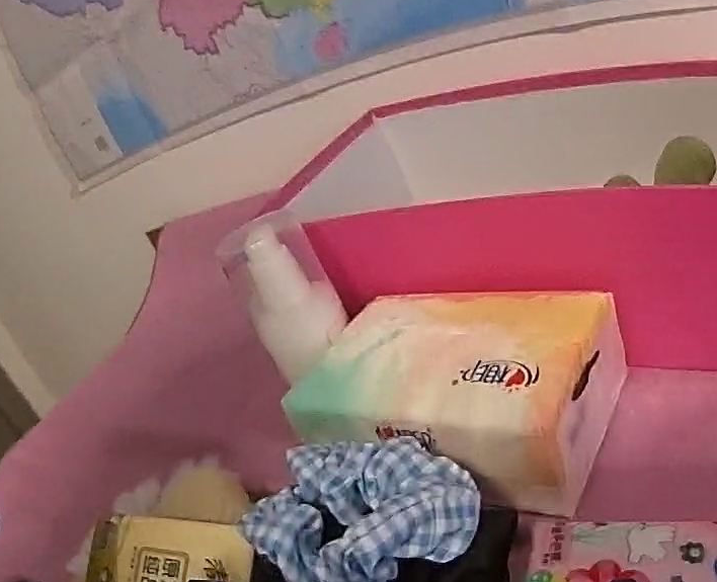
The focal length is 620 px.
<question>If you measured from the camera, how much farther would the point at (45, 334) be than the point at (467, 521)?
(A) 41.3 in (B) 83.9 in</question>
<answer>A</answer>
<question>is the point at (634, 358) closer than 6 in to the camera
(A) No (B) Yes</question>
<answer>A</answer>
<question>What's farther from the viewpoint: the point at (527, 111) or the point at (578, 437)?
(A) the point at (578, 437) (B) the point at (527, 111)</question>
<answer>B</answer>
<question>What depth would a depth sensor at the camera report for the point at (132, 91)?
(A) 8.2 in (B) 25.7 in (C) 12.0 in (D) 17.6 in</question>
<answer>B</answer>
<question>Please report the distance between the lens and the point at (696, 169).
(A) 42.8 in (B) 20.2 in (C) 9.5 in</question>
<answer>C</answer>
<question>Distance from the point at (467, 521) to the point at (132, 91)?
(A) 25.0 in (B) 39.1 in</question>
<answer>A</answer>
